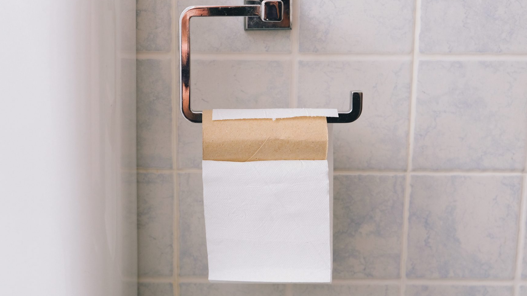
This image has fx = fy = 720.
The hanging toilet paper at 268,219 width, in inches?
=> roughly 3.9 in
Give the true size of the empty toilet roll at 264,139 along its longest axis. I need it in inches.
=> roughly 3.8 in
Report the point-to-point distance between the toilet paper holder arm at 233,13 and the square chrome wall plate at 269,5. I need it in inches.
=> roughly 1.2 in
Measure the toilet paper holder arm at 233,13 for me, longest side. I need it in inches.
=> roughly 6.3 in
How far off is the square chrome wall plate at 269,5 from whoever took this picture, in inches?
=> roughly 22.9 in
